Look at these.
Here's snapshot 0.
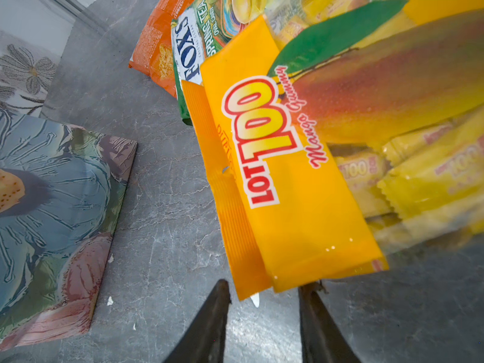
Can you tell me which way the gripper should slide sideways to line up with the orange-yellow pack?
right

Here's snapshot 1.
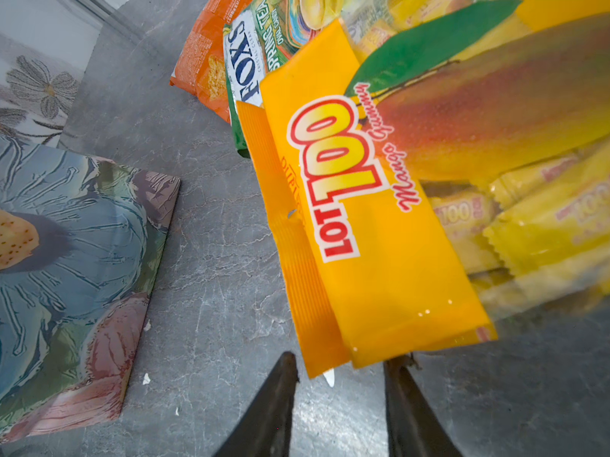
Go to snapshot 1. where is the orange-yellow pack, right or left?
right

